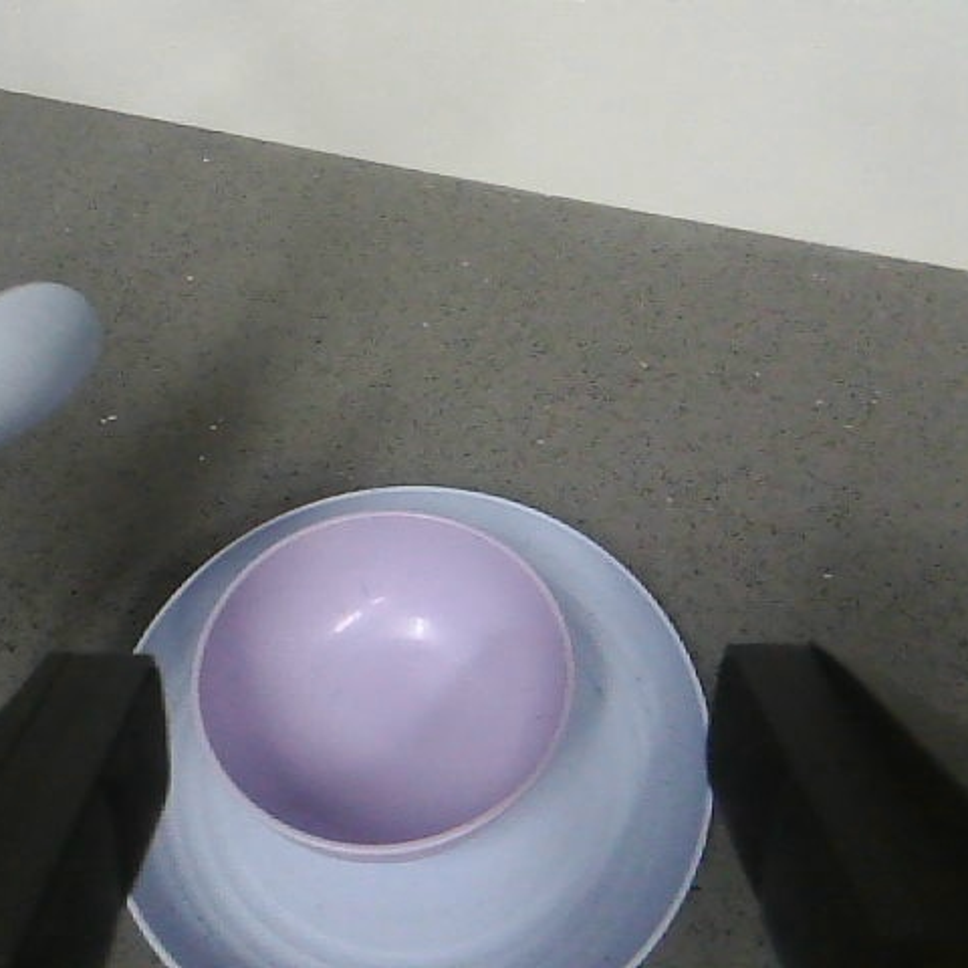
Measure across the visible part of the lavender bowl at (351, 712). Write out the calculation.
Real span ~ 12.7 cm
Endpoints: (258, 805), (511, 553)
Apparent span = sqrt((511 - 258)**2 + (805 - 553)**2) = 357 px
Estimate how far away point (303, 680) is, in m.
0.387
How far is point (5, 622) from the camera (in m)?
0.428
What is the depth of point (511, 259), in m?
0.601
